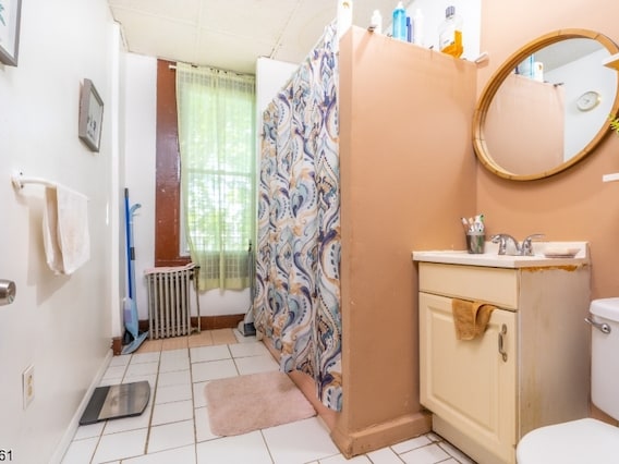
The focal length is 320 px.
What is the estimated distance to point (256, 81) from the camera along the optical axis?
296 cm

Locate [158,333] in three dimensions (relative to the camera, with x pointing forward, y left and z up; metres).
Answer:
(2.81, 1.33, -0.90)

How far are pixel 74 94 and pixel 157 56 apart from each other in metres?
1.66

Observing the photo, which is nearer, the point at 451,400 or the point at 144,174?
the point at 451,400

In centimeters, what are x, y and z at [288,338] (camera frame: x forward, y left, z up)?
(184, 12, -61)

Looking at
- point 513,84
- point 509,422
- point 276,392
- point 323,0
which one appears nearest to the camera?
point 509,422

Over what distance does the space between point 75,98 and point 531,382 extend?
231cm

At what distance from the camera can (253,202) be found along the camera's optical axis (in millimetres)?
3129

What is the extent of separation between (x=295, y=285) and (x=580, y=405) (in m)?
1.30

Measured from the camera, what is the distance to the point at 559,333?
1.18m

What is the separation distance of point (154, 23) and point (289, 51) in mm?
1089

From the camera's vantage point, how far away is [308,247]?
1.72 meters

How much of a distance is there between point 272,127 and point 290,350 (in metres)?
1.62

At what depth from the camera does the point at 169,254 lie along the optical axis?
2.97m

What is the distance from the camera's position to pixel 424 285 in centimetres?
146

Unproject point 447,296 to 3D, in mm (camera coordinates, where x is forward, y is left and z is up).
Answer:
(1357, -577, -272)

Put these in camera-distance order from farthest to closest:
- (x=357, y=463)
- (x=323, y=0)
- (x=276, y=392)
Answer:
1. (x=323, y=0)
2. (x=276, y=392)
3. (x=357, y=463)

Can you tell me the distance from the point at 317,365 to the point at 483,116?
4.89 ft

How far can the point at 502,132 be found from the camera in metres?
1.59

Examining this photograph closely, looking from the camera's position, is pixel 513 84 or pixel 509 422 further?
pixel 513 84

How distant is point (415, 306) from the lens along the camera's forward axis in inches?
59.5

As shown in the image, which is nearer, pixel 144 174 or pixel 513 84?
pixel 513 84

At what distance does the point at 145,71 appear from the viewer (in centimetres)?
292
